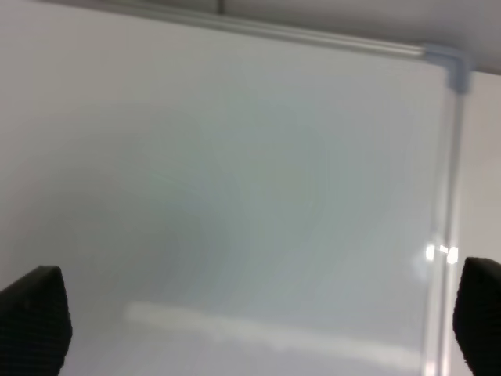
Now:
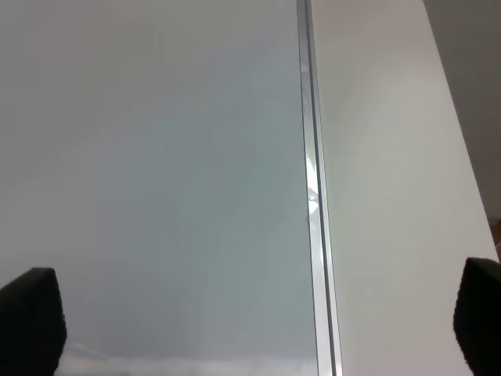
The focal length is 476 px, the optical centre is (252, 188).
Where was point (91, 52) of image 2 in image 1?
[165, 185]
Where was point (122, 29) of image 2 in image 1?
[206, 143]
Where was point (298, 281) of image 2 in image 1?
out of view
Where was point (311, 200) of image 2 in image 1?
out of view
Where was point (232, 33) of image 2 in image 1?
[350, 153]
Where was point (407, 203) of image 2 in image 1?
out of view
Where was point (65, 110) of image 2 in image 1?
[124, 290]
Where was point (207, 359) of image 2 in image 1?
out of view
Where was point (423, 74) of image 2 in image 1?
out of view
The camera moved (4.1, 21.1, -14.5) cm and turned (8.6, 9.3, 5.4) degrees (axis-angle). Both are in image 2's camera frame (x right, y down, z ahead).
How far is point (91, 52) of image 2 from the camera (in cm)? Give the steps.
In image 1: (165, 185)
Lens distortion: small
Without the rotation = (165, 185) rotated by (-8.6, -9.3, -5.4) degrees = (84, 271)
Parallax in y = 271 − 52 = 219 px
Pixels from centre = 271 − 188 = 83 px
Depth = (focal length × move down − pixels from centre × move ahead) / parallax = (476 × 21.1 − 83 × (-14.5)) / 219 = (10043.6 − (-1203.5)) / 219 = 11247.1 / 219 = 51.4 cm
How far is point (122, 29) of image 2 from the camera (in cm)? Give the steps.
In image 1: (206, 143)
Lens distortion: small
Without the rotation = (206, 143) rotated by (-8.6, -9.3, -5.4) degrees = (125, 223)
Parallax in y = 223 − 29 = 194 px
Pixels from centre = 223 − 188 = 35 px
Depth = (focal length × move down − pixels from centre × move ahead) / parallax = (476 × 21.1 − 35 × (-14.5)) / 194 = (10043.6 − (-507.5)) / 194 = 10551.1 / 194 = 54.4 cm
